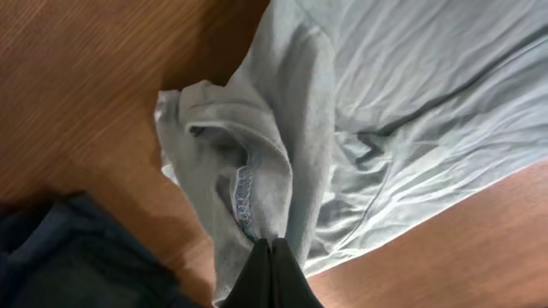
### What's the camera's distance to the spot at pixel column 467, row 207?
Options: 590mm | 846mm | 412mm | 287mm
287mm

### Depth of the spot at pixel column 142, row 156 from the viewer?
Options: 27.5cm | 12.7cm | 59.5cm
27.5cm

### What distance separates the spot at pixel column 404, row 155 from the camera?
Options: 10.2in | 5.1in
10.2in

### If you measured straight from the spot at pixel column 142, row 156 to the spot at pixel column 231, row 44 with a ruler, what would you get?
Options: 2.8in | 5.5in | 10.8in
5.5in

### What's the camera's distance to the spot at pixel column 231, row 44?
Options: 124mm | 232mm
232mm

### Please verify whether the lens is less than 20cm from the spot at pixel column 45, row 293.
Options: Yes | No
No

